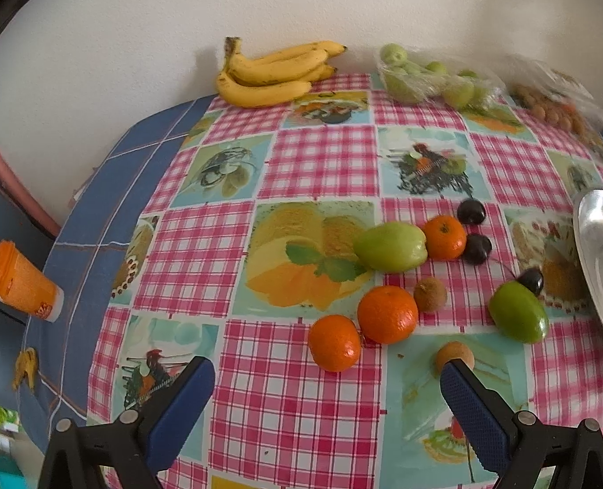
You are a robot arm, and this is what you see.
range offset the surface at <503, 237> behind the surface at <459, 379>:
11.6 centimetres.
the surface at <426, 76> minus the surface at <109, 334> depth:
4.9 centimetres.
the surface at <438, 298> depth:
16.1 centimetres.
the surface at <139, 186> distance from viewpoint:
35.4 centimetres.
